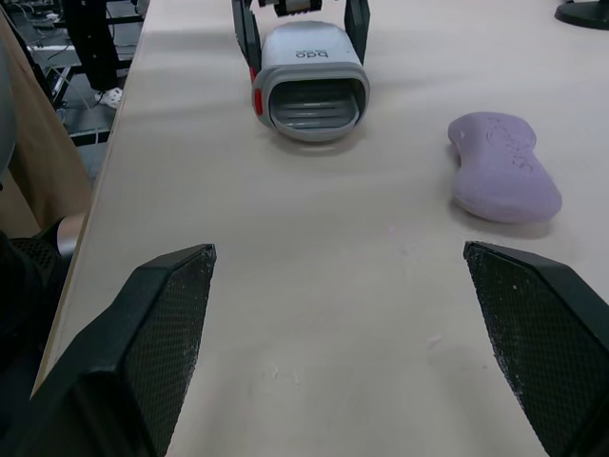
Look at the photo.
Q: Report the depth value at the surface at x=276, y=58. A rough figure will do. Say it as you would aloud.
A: Two hundred twenty-seven millimetres
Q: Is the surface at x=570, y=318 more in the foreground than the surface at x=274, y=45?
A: Yes
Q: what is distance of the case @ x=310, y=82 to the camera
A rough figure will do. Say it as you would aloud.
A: Two hundred forty millimetres
